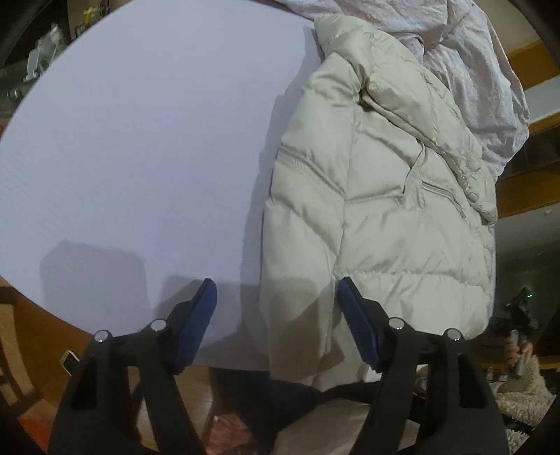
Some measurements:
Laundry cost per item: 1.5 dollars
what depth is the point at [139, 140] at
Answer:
approx. 11.8 centimeters
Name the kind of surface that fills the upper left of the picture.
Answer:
A smooth, pale tabletop
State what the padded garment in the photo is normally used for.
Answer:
It is worn to keep the body warm.
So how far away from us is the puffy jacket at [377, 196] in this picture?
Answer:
approx. 13.0 centimeters
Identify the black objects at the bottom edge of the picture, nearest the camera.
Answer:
Gripper fingers
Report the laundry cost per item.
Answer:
1.5 dollars
